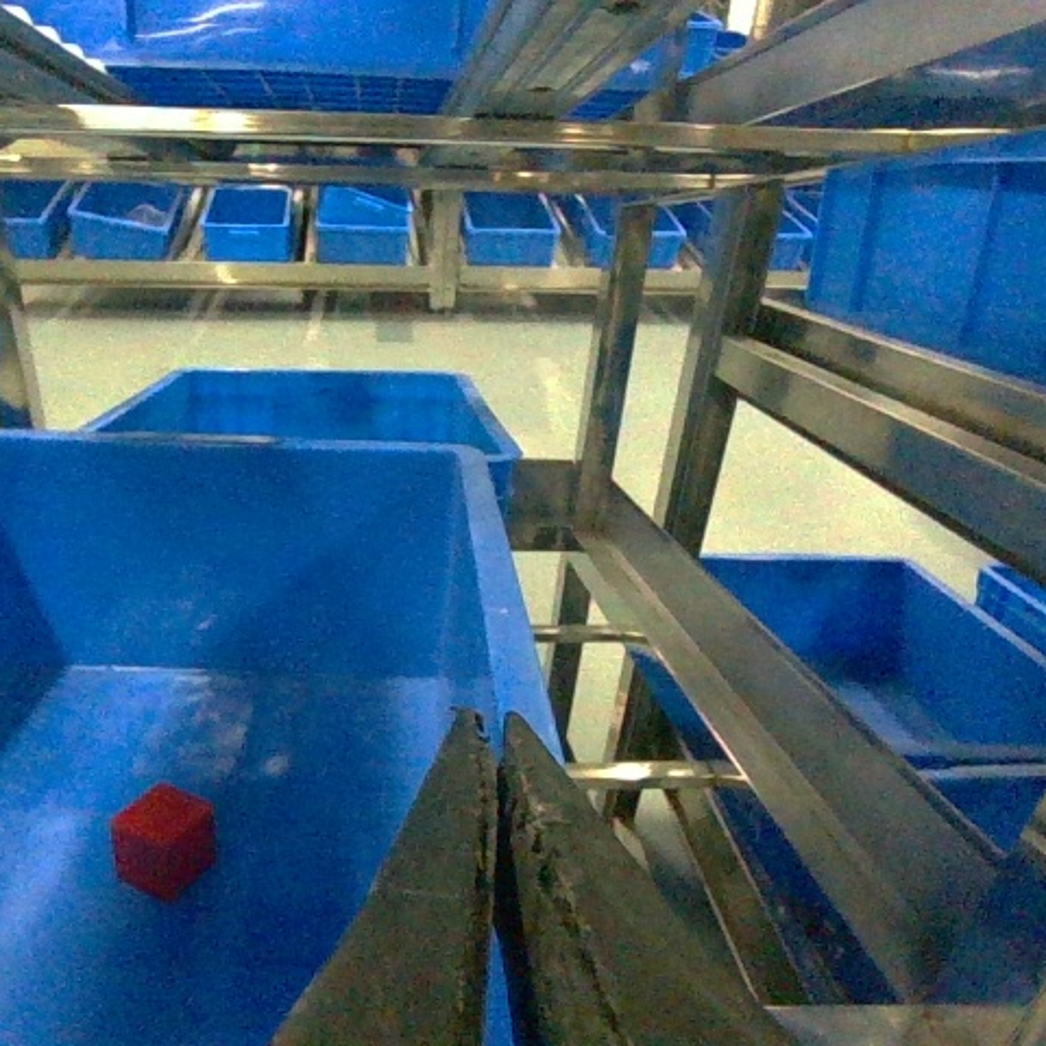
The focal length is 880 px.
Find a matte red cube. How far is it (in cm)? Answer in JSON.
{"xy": [164, 833], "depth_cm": 40.9}
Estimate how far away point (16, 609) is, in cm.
59.9
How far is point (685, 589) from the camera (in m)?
0.761
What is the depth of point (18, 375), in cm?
92.3
